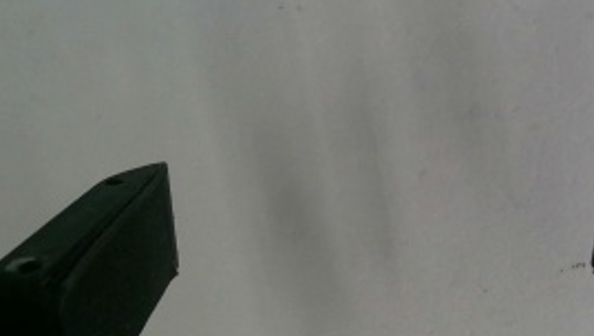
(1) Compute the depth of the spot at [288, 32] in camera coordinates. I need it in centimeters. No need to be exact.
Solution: 14 centimeters
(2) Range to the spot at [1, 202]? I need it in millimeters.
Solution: 152 millimeters
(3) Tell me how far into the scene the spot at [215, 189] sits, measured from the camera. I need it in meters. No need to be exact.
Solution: 0.15 meters
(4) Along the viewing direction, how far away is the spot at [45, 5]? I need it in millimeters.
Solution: 141 millimeters
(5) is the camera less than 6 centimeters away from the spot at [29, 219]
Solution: no
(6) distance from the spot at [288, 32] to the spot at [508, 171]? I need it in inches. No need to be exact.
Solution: 3 inches
